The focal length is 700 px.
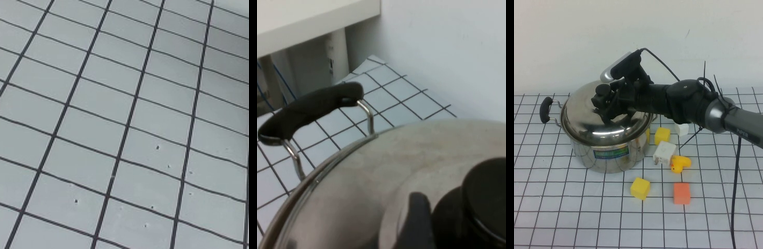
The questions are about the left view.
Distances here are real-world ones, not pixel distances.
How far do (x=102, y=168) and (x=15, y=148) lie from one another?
0.210ft

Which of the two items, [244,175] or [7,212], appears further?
[244,175]

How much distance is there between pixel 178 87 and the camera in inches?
24.56

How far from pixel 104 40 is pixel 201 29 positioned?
5.15 inches

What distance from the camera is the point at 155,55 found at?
651 millimetres

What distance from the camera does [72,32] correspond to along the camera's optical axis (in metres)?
0.626

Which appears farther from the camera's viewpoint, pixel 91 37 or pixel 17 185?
pixel 91 37

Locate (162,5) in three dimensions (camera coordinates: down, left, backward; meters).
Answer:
(-0.122, -0.039, -0.734)

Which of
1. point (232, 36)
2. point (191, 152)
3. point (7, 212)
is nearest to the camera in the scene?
point (7, 212)

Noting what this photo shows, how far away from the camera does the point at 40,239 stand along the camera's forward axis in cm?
43.0

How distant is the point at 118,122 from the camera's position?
1.806ft

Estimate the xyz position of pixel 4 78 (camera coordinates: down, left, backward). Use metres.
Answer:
(-0.036, 0.093, -0.542)

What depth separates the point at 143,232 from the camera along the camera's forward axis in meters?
0.467

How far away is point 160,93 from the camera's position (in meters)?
0.604

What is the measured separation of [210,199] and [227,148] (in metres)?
0.072

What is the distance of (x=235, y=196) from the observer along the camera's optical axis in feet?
1.753

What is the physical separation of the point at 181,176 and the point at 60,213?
115 millimetres

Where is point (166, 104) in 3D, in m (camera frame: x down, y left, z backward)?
(-0.017, -0.035, -0.596)

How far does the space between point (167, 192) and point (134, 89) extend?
0.119 metres

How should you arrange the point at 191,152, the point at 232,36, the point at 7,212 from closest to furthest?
the point at 7,212 → the point at 191,152 → the point at 232,36

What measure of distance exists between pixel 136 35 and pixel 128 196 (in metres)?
0.221

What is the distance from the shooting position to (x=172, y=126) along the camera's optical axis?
0.573m

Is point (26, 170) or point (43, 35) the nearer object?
point (26, 170)
